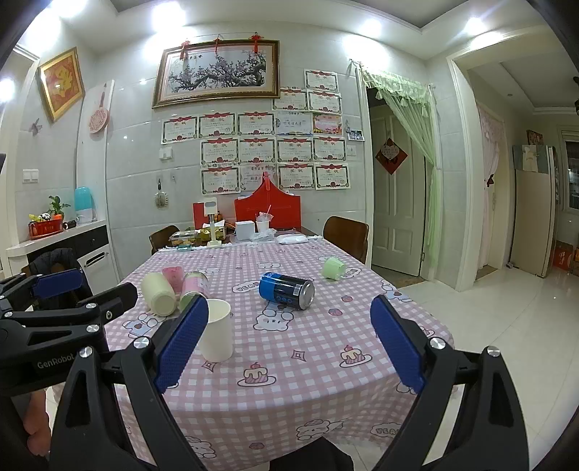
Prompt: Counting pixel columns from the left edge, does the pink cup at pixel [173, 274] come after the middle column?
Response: No

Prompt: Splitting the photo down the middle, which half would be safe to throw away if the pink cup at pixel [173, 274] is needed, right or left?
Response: Right

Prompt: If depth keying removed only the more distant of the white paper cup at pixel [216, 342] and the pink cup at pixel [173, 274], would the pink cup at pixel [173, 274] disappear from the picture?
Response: Yes

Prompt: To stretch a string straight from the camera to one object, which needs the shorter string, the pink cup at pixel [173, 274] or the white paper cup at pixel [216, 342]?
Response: The white paper cup

